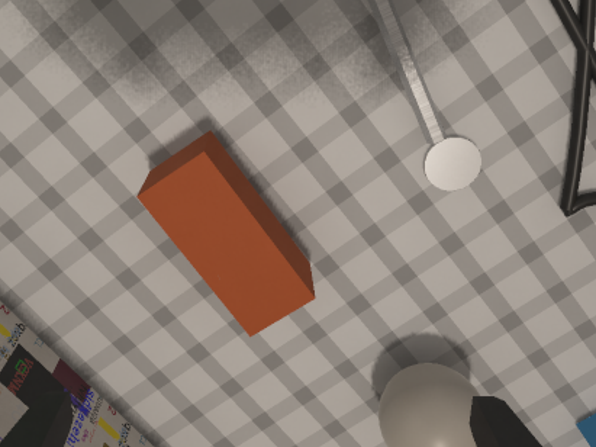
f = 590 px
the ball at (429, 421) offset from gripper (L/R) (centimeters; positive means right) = 5.6
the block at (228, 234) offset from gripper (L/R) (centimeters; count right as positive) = -1.4
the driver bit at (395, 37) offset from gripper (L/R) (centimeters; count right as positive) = 4.1
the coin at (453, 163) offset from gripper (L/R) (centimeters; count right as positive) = 6.5
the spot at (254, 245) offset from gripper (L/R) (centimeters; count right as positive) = -0.5
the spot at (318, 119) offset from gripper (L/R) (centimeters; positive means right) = 1.7
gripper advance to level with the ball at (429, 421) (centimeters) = 8.7
